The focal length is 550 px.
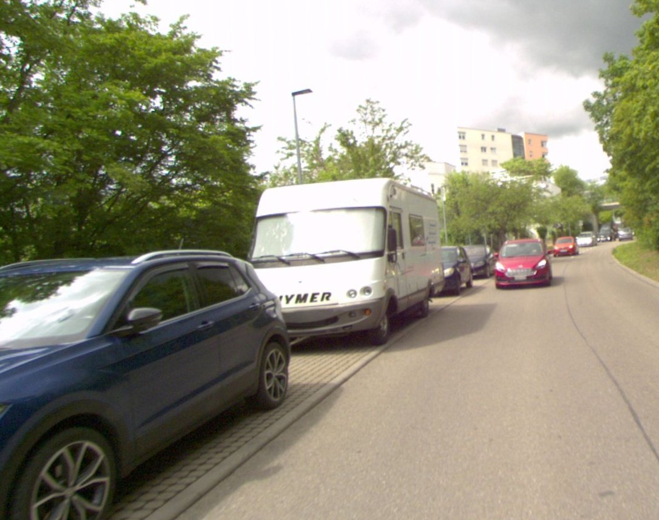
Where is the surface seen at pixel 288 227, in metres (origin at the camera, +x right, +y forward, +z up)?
(-0.51, 9.14, 0.50)

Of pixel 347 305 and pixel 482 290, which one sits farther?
pixel 482 290

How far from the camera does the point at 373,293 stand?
8.28 m

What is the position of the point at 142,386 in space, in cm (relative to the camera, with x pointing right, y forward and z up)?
(-108, 401, -80)

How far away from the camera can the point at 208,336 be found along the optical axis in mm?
4819

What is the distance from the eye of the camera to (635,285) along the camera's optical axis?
15361 millimetres

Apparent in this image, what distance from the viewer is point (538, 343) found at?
332 inches

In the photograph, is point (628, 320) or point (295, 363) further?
point (628, 320)

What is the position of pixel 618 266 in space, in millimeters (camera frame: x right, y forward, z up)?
(13472, 23360, -341)

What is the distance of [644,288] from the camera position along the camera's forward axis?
14.2 m

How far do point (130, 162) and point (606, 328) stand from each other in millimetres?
9605

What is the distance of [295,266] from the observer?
8.72m

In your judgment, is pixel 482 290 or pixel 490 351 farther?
pixel 482 290

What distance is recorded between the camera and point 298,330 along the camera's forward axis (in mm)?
8403

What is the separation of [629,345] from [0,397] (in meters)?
7.37

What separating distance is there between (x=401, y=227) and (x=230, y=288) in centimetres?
475

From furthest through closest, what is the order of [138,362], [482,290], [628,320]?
[482,290]
[628,320]
[138,362]

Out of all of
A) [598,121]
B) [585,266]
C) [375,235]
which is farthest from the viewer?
[585,266]

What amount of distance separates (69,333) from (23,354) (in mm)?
700

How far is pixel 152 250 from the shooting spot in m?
13.5

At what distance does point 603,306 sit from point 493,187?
21332 millimetres

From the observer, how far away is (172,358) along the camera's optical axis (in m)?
4.34

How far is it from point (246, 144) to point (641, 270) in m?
14.2
